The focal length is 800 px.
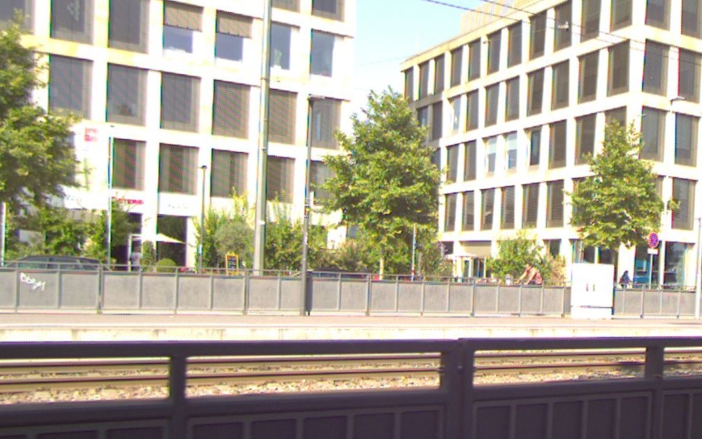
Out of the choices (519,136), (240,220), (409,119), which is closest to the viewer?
(409,119)

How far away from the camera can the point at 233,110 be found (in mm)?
47376

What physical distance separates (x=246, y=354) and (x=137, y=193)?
34494 millimetres

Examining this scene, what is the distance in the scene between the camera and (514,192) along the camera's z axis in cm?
5492

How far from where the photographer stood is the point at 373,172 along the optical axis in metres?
29.7

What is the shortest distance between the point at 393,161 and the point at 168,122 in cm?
2015

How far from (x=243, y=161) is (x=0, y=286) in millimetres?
31923

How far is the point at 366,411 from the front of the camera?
5.30 metres

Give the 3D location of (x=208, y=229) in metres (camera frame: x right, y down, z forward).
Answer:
(-6.94, 0.55, 41.01)

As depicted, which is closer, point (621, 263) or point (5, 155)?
point (5, 155)

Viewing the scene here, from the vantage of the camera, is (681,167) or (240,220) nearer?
(240,220)

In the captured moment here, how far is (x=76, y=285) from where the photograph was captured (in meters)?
16.1

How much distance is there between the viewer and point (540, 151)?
52376 millimetres

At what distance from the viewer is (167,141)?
4582 cm

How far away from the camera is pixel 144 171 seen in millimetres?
44912

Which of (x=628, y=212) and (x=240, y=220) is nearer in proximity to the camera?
(x=628, y=212)

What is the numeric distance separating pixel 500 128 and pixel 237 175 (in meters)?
20.6

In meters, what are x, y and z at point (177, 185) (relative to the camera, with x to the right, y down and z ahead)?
(-9.39, -1.72, 45.94)

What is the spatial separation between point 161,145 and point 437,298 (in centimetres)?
2973

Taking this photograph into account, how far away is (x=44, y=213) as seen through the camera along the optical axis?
33.1 metres

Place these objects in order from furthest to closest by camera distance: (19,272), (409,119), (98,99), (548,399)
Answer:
(98,99), (409,119), (19,272), (548,399)

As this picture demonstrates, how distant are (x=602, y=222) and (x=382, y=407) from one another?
31.4m

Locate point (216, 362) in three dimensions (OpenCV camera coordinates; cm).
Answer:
(-169, 176, 1035)
